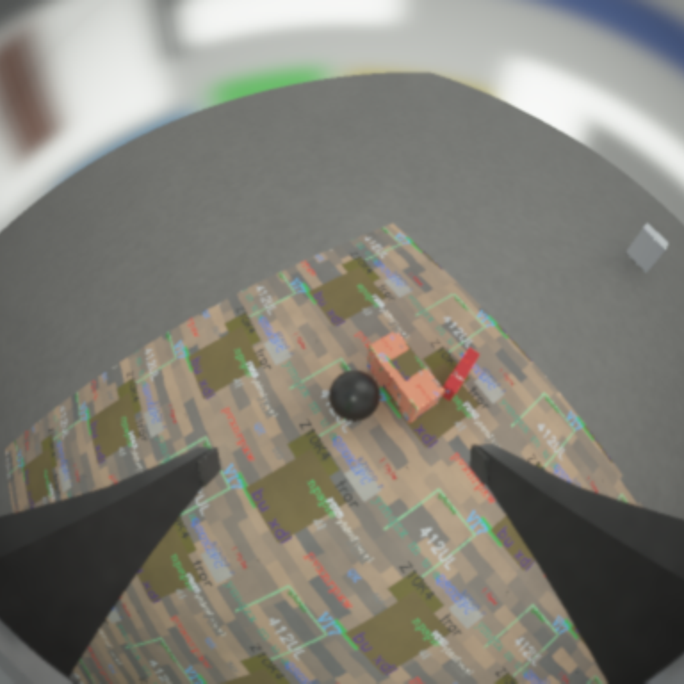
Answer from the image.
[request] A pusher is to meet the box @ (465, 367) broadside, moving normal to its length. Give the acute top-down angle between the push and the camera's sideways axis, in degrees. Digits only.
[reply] 43
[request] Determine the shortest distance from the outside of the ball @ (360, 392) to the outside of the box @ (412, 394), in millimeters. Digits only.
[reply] 11
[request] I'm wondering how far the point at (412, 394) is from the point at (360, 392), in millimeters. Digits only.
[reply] 53
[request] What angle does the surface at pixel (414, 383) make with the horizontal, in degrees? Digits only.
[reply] 1
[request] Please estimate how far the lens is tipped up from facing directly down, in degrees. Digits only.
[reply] 30
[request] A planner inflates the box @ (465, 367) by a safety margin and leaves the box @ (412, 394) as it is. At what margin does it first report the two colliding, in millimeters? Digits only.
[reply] 14
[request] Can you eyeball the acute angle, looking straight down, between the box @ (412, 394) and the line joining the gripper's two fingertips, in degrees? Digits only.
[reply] 58
